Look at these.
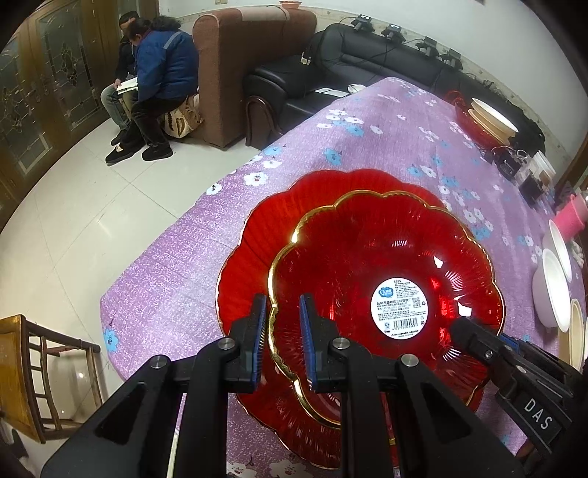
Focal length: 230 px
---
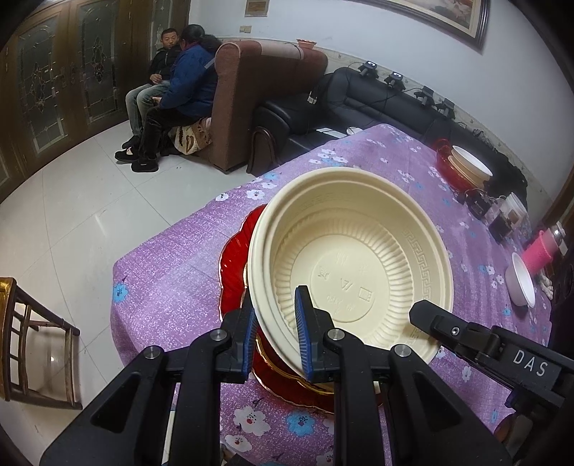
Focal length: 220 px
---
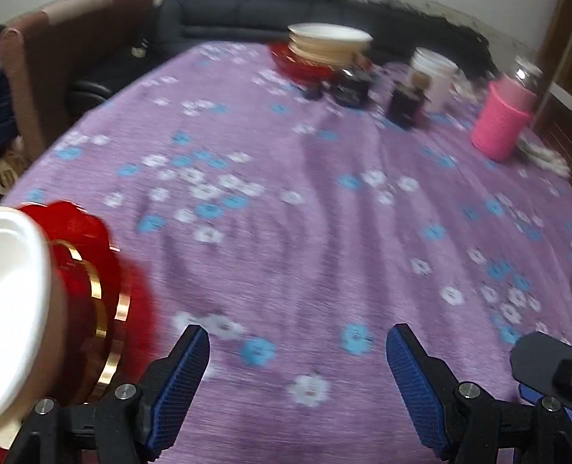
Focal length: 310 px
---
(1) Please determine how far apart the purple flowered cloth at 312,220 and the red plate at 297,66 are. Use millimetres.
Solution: 341 mm.
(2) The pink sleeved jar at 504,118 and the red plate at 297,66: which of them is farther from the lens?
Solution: The red plate.
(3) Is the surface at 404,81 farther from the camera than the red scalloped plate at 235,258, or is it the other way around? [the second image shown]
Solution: The surface at 404,81.
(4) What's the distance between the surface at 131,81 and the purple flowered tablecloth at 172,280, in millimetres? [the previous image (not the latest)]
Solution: 3009 mm.
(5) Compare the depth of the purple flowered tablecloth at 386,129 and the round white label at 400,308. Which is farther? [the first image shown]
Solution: The purple flowered tablecloth.
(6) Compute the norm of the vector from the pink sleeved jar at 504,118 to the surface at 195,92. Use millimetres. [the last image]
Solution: 493 mm.
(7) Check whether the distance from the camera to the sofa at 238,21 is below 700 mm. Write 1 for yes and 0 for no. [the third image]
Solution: 0
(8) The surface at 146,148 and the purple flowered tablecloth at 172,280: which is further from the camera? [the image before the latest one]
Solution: The surface at 146,148.
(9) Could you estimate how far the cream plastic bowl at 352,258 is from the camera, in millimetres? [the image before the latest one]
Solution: 163 mm.
